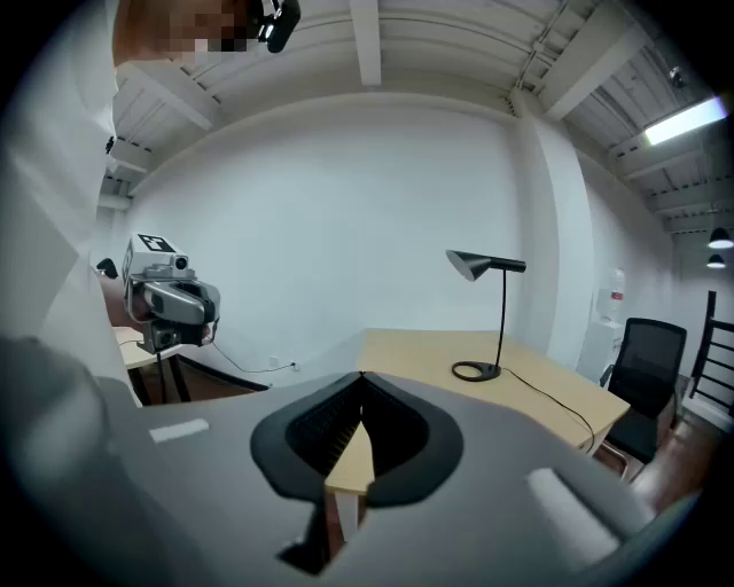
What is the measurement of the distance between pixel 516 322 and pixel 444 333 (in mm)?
593

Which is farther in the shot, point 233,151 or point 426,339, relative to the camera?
point 233,151

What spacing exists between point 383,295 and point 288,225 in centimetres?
84.9

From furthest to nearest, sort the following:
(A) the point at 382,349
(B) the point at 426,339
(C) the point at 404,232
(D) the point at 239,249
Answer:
(D) the point at 239,249
(C) the point at 404,232
(B) the point at 426,339
(A) the point at 382,349

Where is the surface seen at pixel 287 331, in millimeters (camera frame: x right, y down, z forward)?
(-610, 317, 1233)

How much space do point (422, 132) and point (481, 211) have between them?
2.392 feet

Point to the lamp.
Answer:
(504, 322)

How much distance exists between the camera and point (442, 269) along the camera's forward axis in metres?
1.073

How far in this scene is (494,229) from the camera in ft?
3.295

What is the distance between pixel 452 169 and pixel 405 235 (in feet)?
2.006

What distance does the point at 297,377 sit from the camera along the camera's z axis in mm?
1266

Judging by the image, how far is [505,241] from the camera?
1002mm

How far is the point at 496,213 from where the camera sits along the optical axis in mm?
992

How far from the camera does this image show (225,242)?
1229 mm

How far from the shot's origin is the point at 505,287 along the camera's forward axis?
530 millimetres

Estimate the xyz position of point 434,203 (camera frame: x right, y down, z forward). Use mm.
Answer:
(443, -577, 1038)

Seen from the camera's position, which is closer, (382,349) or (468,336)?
(382,349)

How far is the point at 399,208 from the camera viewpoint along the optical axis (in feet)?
3.495
